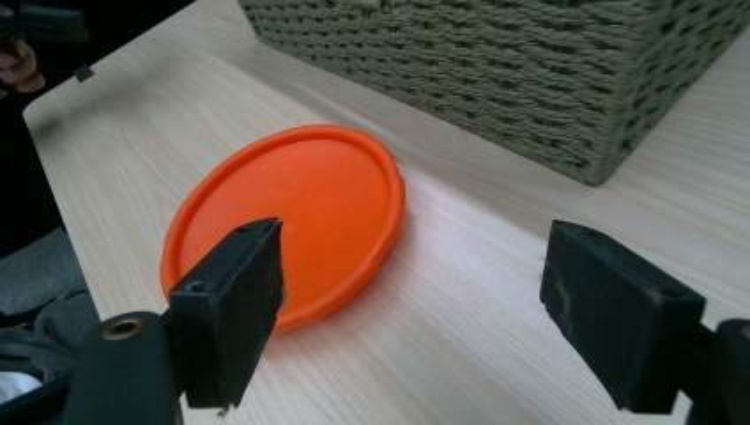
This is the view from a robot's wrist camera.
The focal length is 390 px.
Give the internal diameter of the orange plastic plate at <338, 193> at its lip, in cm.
13.8
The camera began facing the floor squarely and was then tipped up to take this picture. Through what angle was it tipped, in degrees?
40
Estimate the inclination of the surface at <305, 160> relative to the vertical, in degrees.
80
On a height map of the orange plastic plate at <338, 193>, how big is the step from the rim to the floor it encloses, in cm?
1.5
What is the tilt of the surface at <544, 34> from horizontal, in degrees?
87
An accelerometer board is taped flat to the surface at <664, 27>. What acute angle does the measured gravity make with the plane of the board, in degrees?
2
